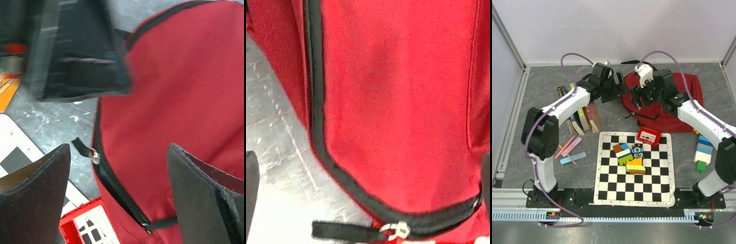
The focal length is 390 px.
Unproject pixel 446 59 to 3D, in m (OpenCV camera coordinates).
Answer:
(0.049, -0.039, 0.245)

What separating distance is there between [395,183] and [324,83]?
0.077 meters

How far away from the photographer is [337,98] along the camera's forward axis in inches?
7.15

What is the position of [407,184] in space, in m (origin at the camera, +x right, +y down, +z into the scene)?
(0.023, 0.036, 0.227)

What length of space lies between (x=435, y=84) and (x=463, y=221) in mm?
101

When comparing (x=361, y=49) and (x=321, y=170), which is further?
(x=321, y=170)

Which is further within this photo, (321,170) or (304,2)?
(321,170)

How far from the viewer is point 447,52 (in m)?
0.246

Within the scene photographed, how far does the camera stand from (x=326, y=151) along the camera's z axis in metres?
0.192

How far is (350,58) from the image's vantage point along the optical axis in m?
0.176

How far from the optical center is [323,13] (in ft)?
0.528

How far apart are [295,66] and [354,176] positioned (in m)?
0.065

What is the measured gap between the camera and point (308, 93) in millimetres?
175

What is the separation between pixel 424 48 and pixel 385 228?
10.4cm

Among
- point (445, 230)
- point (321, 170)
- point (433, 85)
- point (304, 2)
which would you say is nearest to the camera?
point (304, 2)

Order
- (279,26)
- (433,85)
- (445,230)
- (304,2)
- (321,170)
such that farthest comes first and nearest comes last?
(321,170)
(445,230)
(433,85)
(279,26)
(304,2)

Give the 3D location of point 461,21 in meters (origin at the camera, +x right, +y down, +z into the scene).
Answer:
(0.061, -0.066, 0.255)

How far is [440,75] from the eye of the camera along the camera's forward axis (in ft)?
0.788

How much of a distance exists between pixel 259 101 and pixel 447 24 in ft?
0.417

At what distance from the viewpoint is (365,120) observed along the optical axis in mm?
193

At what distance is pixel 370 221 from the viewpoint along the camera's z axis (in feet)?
1.065
